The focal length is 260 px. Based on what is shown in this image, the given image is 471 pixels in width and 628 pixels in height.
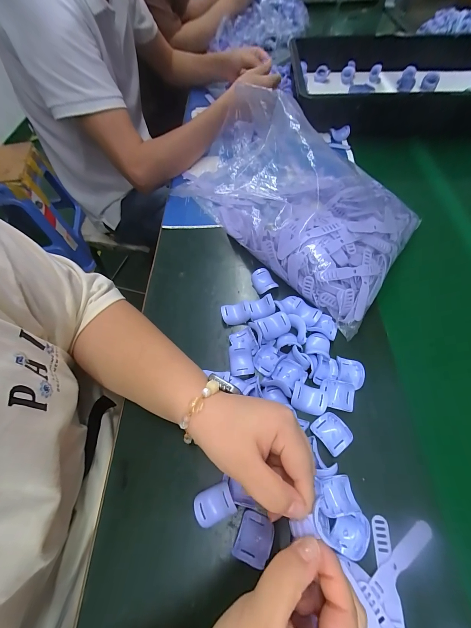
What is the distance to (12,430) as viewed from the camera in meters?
0.19

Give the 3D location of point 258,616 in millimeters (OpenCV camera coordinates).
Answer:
(14, 179, 157)

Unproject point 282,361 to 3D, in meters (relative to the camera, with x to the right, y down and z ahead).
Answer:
(0.056, 0.057, 0.318)

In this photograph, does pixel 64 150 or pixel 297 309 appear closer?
pixel 297 309

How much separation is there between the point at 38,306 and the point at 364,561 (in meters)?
0.38

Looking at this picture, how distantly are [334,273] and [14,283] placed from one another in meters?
0.33

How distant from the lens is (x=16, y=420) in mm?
192

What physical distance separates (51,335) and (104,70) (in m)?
0.48

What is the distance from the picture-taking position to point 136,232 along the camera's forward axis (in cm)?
72.7

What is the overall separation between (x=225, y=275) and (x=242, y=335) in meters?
0.11

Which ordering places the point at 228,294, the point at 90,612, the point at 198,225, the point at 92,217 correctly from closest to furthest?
the point at 90,612 < the point at 228,294 < the point at 198,225 < the point at 92,217

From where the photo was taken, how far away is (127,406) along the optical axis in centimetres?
30.1

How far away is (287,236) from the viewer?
347mm

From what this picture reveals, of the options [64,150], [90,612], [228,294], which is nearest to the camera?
[90,612]

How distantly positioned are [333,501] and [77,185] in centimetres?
84.5

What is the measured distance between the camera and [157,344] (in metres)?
0.29

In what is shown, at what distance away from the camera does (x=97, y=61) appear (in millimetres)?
445

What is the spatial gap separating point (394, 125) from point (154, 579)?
0.89 m

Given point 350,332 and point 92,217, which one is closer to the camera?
point 350,332

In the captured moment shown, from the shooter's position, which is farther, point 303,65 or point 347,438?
point 303,65

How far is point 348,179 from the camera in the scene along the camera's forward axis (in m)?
0.45

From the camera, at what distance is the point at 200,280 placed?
16.36 inches

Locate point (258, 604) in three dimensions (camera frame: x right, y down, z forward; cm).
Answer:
(1.4, 17.6, 16.0)
